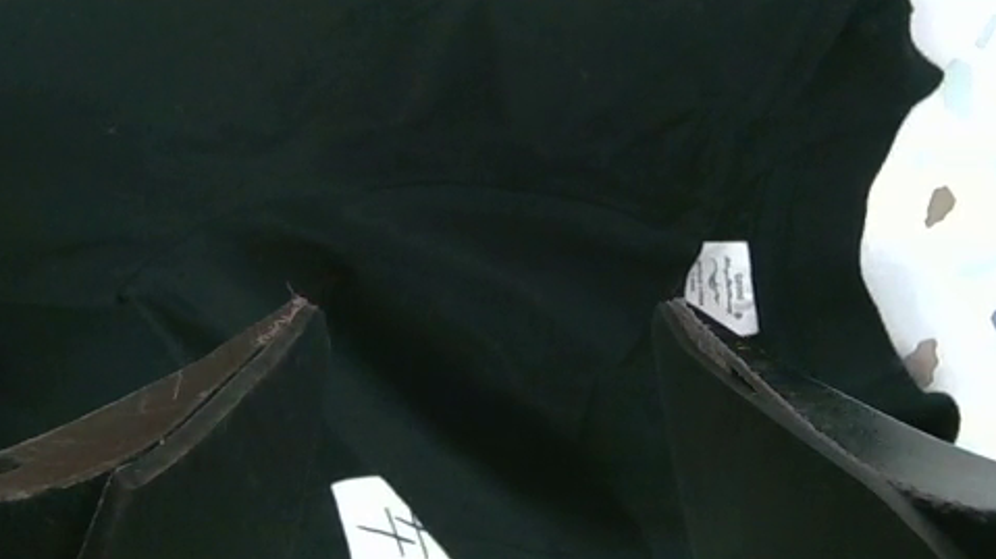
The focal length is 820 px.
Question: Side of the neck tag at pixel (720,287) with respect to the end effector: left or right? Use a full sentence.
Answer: For alignment with the neck tag at pixel (720,287), the direction of travel is right.

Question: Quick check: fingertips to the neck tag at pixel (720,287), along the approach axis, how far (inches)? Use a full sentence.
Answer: Depth-wise, along the approach, the neck tag at pixel (720,287) lies in front of the fingers by 2.5 inches.

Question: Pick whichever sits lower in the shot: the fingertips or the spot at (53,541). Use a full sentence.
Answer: In the shot, the spot at (53,541) appears lower than the fingertips.

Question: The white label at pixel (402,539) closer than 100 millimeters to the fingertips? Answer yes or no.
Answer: No

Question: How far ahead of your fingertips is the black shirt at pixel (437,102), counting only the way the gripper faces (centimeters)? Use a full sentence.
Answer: The gripper's remaining advance to be level with the black shirt at pixel (437,102) is 10.8 centimeters.

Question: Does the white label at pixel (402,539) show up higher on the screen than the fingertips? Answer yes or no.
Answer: No.

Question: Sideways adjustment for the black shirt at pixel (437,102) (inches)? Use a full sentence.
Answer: I need to move sideways to line up with the black shirt at pixel (437,102), and the move is 0.6 inches to the left.

